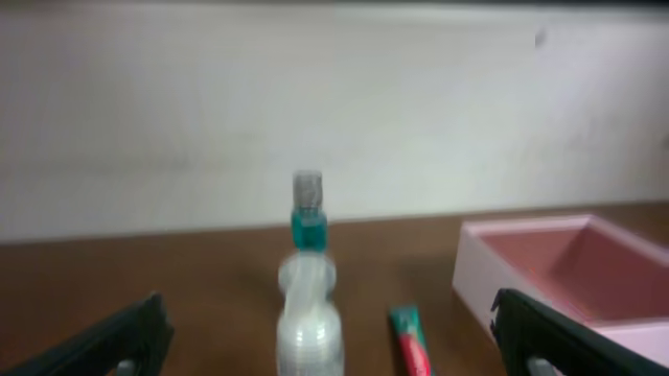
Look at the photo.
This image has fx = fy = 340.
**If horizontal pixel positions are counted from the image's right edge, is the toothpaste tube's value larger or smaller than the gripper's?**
smaller

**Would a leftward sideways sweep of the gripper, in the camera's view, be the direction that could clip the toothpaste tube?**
no

